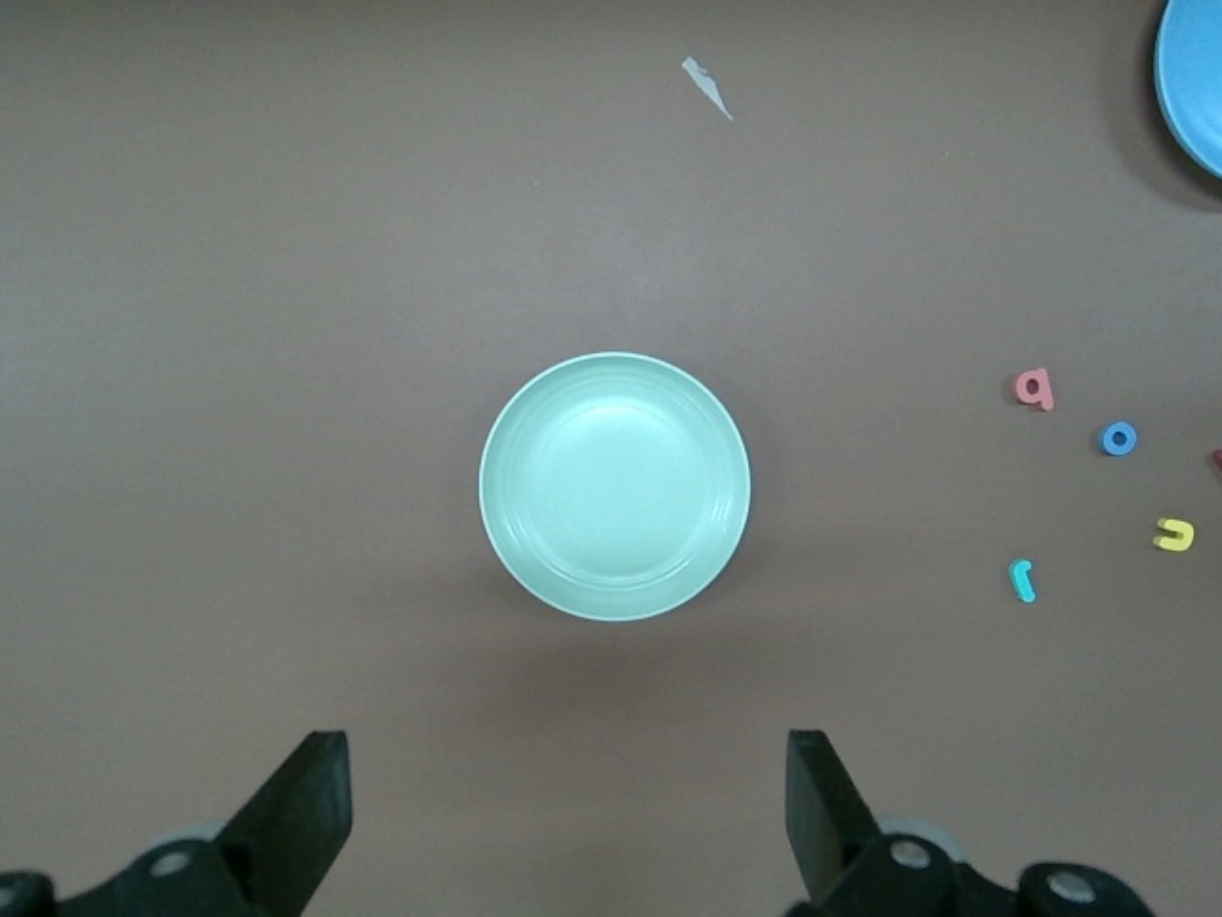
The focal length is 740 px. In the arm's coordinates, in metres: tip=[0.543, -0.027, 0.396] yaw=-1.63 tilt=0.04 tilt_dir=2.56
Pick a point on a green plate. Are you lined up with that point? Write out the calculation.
Green plate: pixel (613, 469)
Going straight down, the gripper lands at: (614, 484)
Error right in the picture ≈ -0.001 m
Error up in the picture ≈ 0.012 m
Picture right, in the arm's axes = (cos(yaw), sin(yaw)) = (cos(-1.63), sin(-1.63)) = (-0.059, -0.998)
Picture up, in the arm's axes = (-sin(yaw), cos(yaw)) = (0.998, -0.059)
Move = error right × picture right + error up × picture up = -0.001 × (-0.059, -0.998) + 0.012 × (0.998, -0.059) = (0.012, 0.000) m
Target = tip + move = (0.543, -0.027) + (0.012, 0.000) = (0.555, -0.027) m
Length of the move = √(0.012² + 0.000²) = 0.012 m
Lined up (within 0.02 m)? 0.012 < 0.02, so yes
